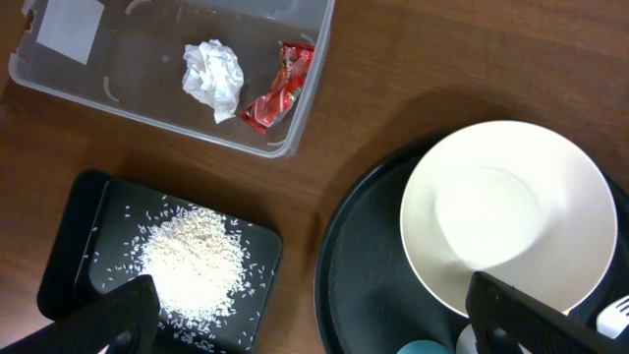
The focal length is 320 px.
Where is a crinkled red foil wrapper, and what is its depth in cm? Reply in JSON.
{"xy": [262, 113], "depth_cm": 37.0}
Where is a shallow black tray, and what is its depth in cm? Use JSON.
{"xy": [380, 313], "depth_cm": 37.0}
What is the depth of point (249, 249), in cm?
38.7
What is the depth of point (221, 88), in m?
0.362
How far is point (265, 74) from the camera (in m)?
0.401
